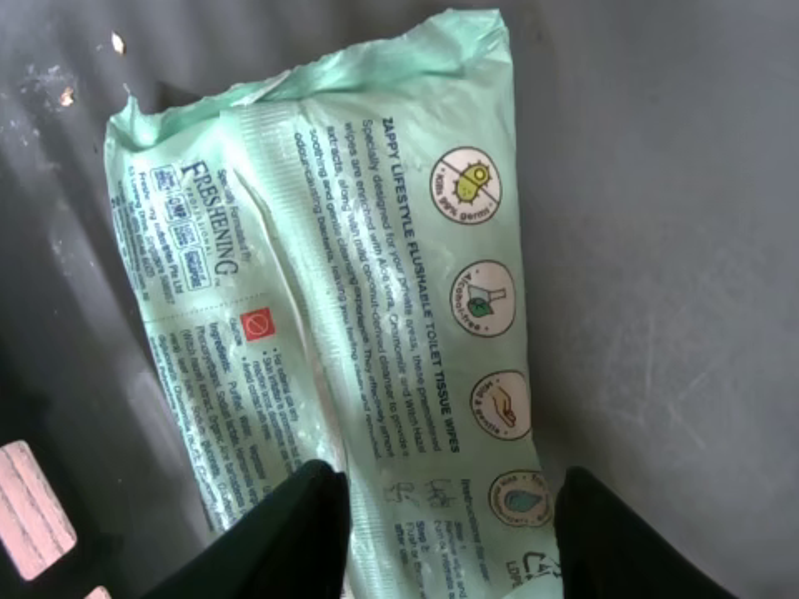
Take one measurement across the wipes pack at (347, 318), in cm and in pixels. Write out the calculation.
True span ≈ 7.0 cm
Edges: (149, 338), (525, 302)
Apparent span = √((525 − 149)² + (338 − 302)²) = 378 px
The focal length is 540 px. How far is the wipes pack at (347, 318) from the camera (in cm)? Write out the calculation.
Distance from the camera = focal length × true span / apparent span = 540 × 7.0 / 378 = 10.0 cm
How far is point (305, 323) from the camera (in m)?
0.100
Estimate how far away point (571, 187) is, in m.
0.117
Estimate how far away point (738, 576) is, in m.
0.128
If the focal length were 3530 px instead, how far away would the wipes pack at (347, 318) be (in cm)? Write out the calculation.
Distance from the camera = focal length × true span / apparent span = 3530 × 7.0 / 378 = 65.4 cm
